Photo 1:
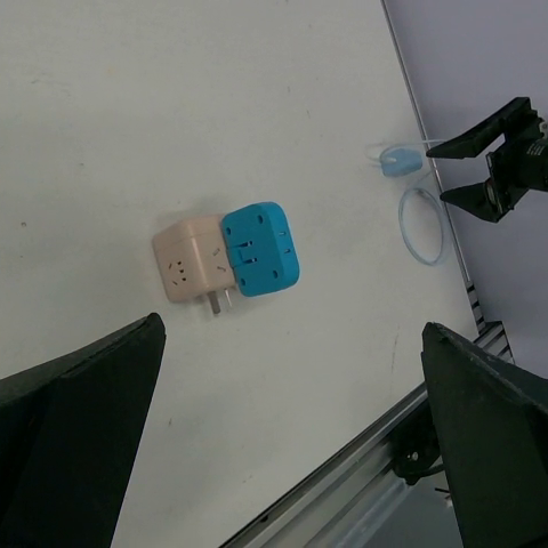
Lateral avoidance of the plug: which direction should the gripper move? right
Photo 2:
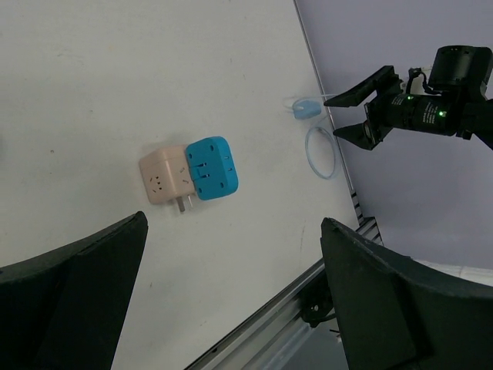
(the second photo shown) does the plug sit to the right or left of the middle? left
